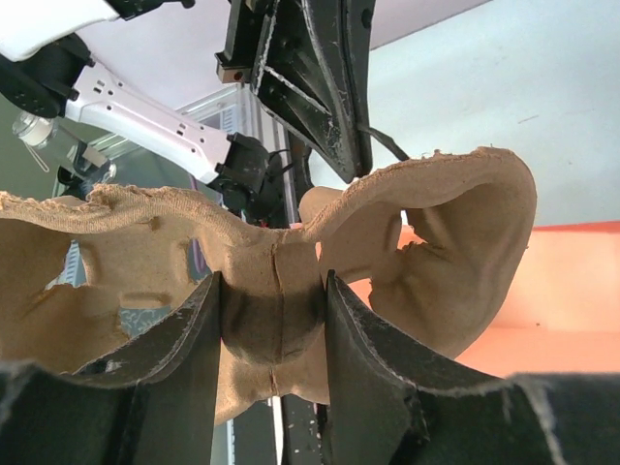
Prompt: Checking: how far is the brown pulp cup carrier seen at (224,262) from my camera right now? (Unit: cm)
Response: It's about 12.6 centimetres away.

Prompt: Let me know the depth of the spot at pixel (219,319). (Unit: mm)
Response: Approximately 98 millimetres.

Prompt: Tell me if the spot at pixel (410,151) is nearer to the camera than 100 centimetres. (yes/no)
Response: Yes.

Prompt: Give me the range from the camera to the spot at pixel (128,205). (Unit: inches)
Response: Roughly 4.4 inches from the viewpoint.

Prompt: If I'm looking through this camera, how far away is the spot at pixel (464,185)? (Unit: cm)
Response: Estimated at 14.3 centimetres.

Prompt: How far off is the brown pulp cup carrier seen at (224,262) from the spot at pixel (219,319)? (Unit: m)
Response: That's roughly 0.030 metres.

